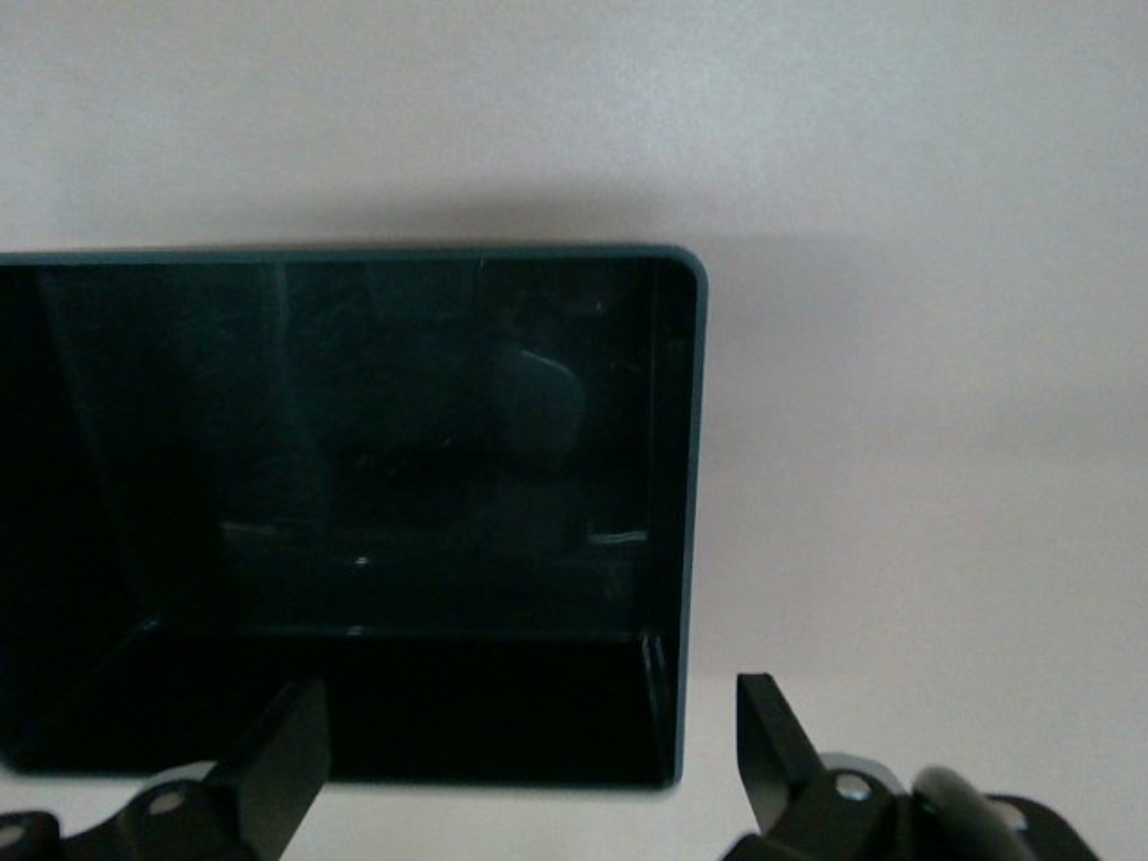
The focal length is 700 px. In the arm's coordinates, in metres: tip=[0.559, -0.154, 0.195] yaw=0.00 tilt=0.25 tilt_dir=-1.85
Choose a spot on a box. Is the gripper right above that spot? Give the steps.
Box: at (391, 476)
Going straight down, the gripper lands at: (580, 411)
Error right in the picture ≈ -0.100 m
Error up in the picture ≈ -0.038 m
Picture right, in the arm's axes = (cos(yaw), sin(yaw)) = (cos(0.00), sin(0.00)) = (1.000, 0.000)
Picture up, in the arm's axes = (-sin(yaw), cos(yaw)) = (0.000, 1.000)
Move = error right · picture right + error up · picture up = -0.100 · (1.000, 0.000) + (-0.038) · (0.000, 1.000) = (-0.100, -0.038) m
Goal = tip + move = (0.559, -0.154) + (-0.100, -0.038) = (0.459, -0.192) m
Length of the move = √((-0.100)² + (-0.038)²) = 0.107 m
Lined up (within 0.02 m)? 0.107 ≥ 0.02, so no
